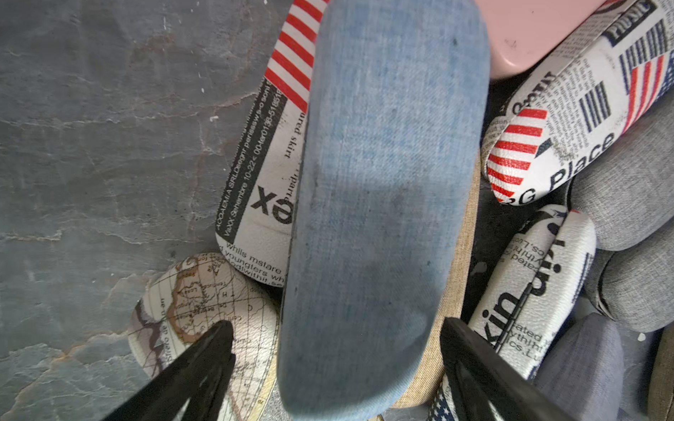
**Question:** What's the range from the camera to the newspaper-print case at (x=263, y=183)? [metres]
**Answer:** 0.110 metres

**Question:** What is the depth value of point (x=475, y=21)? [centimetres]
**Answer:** 7.0 centimetres

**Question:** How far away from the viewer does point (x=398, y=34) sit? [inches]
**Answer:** 2.6 inches

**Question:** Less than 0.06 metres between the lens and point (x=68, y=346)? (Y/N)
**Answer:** N

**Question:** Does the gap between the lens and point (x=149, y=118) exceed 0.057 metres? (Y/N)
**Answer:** Y

